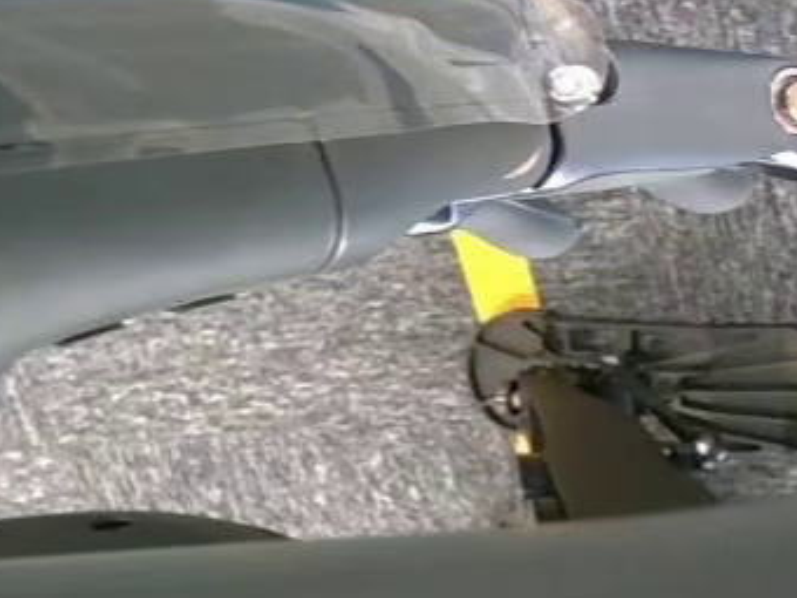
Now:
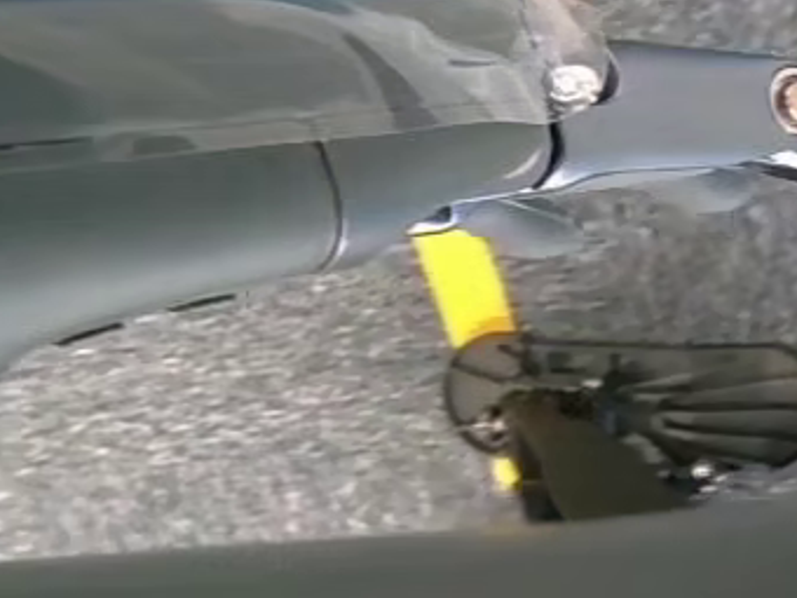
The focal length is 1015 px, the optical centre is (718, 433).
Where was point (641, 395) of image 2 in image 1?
[661, 373]
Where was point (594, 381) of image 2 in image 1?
[613, 358]
